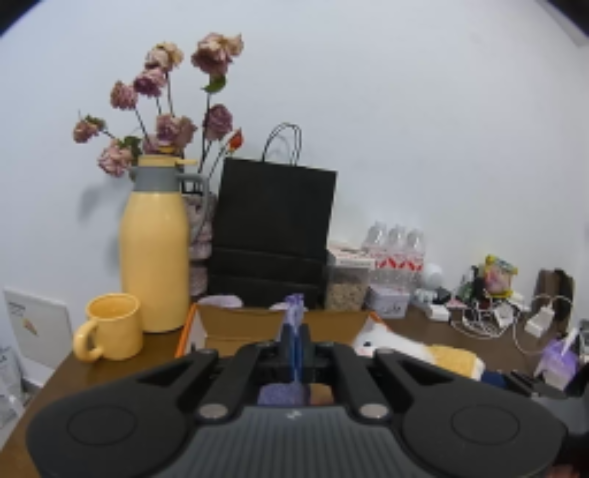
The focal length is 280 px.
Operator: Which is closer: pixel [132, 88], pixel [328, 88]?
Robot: Pixel [132, 88].
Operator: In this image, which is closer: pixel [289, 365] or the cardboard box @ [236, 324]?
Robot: Pixel [289, 365].
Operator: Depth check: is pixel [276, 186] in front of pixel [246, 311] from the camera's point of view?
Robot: No.
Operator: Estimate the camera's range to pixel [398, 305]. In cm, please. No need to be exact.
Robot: Around 66 cm.
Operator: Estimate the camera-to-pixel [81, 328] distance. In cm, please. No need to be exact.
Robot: Around 30 cm.
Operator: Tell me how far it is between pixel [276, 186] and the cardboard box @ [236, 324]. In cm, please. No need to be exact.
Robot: Around 30 cm.
